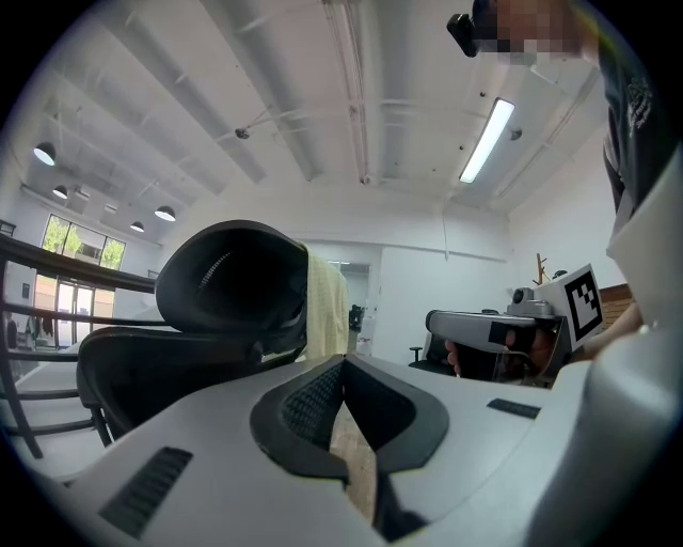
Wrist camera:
Point (351, 252) is at a depth of 3.45 meters.
The range from the camera to point (258, 149) is 2.38 meters.
The distance between the lens and point (360, 363) is 0.09 meters.
Point (404, 360) and point (351, 252) are 2.31 meters apart.
Point (336, 227) is more remote from the camera than point (404, 360) by 0.51 meters.
The camera is separated from point (300, 227) by 2.91 meters.
Point (259, 207) is at a depth of 3.21 meters.
